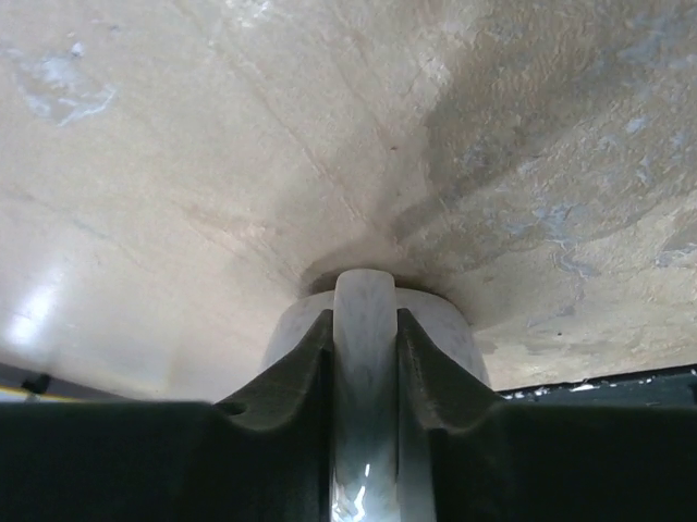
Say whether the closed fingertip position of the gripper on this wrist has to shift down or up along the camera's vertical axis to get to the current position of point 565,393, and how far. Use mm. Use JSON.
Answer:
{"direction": "down", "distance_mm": 55}

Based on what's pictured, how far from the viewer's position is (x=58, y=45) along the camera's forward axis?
0.109 metres

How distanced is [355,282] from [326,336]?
16 millimetres

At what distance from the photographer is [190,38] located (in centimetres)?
10.0

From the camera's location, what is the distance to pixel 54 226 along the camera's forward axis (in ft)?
0.646

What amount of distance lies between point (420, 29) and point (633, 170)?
59 mm

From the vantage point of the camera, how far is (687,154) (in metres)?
0.098

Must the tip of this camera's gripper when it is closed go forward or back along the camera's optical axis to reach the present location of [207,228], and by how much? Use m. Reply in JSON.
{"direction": "forward", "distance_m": 0.023}

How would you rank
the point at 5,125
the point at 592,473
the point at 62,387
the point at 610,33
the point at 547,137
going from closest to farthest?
1. the point at 592,473
2. the point at 610,33
3. the point at 547,137
4. the point at 5,125
5. the point at 62,387

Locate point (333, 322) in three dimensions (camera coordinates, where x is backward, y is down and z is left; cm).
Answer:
(-12.5, 1.6, 0.4)

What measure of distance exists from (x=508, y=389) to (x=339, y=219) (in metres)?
0.184

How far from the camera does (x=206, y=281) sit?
21.7cm

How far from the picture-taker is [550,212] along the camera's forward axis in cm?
12.4

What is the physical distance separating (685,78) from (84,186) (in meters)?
0.171

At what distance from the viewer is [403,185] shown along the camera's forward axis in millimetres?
127

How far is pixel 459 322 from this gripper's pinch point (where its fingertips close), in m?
0.041

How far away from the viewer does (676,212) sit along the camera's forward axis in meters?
0.114

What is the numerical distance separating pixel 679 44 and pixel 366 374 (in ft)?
0.288

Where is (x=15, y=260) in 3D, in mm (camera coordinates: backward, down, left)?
(-245, 0, 168)

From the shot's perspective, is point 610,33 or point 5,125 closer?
point 610,33

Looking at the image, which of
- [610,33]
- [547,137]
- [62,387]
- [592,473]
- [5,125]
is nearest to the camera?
[592,473]

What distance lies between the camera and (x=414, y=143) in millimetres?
112

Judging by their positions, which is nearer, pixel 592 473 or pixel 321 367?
pixel 592 473

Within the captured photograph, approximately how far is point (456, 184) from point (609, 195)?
37 mm

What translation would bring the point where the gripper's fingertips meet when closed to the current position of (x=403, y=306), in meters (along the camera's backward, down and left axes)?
(-0.015, -0.002, -0.014)

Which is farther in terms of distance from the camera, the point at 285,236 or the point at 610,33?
the point at 285,236

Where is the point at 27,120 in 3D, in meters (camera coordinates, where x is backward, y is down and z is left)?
(-0.137, -0.040, 0.090)
